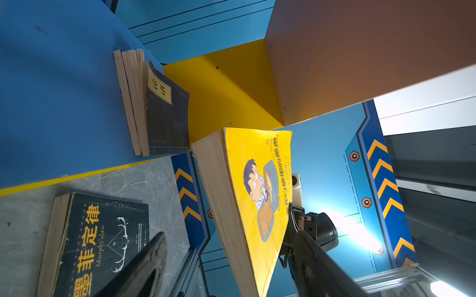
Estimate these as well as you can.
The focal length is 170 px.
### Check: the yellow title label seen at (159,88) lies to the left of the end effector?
Yes

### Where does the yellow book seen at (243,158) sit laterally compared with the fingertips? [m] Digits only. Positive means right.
0.013

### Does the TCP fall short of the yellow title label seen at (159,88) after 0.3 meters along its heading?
No

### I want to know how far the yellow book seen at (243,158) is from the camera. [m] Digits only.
0.159

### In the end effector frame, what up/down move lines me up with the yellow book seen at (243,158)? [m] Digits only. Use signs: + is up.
0.006

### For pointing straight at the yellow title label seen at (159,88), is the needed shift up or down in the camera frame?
up

